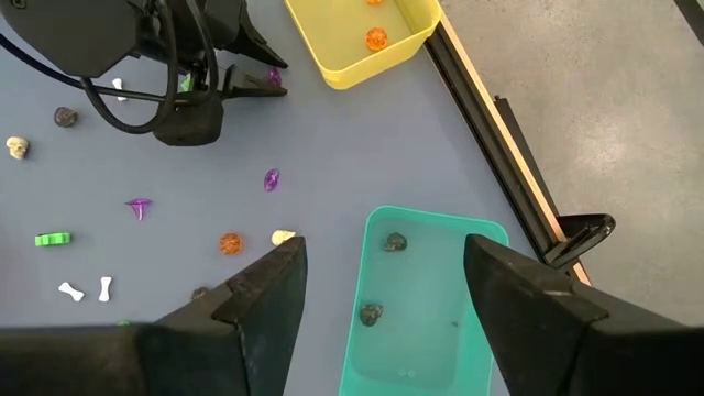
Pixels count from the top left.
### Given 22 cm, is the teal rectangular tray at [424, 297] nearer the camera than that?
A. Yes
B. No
B

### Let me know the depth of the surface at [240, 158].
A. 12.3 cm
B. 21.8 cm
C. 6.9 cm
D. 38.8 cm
D

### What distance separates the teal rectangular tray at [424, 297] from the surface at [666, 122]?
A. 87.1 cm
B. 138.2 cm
B

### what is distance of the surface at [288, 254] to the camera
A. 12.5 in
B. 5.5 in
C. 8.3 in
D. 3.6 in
D

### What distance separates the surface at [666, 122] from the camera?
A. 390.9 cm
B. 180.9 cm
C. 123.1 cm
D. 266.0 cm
C

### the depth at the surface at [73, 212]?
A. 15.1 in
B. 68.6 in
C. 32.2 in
A

